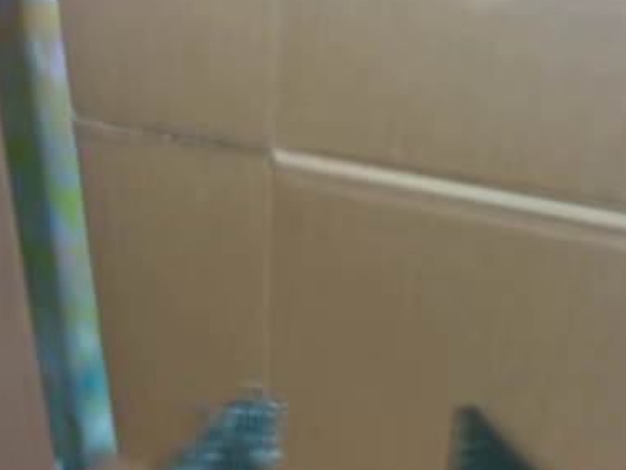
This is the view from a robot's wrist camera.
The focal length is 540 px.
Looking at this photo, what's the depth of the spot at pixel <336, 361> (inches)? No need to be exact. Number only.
20
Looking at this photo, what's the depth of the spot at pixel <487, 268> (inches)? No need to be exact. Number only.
16
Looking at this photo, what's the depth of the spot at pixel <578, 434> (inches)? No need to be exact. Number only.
17
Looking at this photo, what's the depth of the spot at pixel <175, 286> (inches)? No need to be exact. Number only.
21
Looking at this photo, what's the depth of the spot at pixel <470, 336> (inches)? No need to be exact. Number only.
17
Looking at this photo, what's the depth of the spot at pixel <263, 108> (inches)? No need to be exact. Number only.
17
